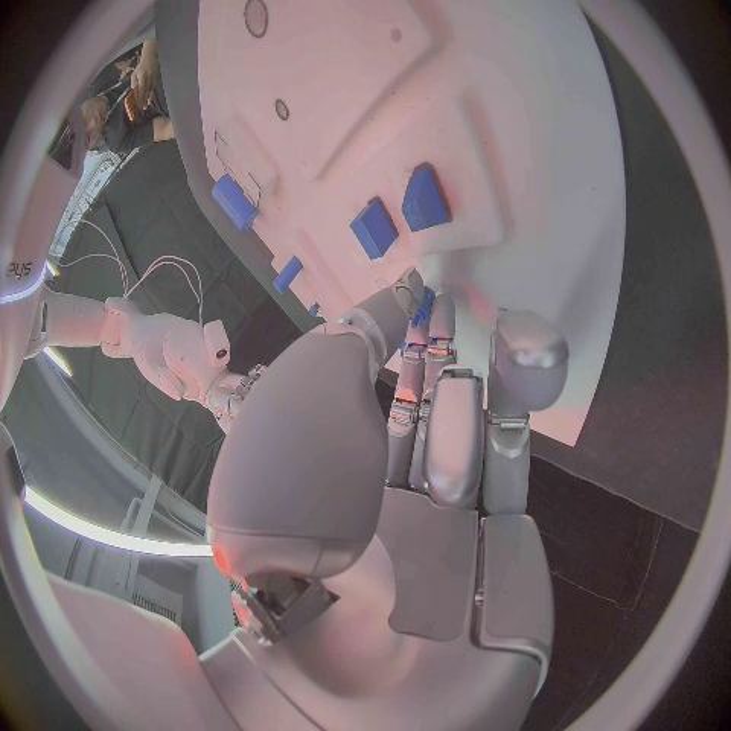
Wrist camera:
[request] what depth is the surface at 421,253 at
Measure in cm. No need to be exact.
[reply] About 11 cm from the camera.
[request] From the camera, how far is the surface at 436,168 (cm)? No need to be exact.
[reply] Its depth is about 7 cm.
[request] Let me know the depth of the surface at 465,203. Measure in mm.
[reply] Maybe 72 mm.
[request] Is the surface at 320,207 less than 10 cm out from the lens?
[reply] nope
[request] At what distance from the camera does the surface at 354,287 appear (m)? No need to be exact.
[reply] Depth: 0.20 m.
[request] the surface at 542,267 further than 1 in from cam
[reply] yep
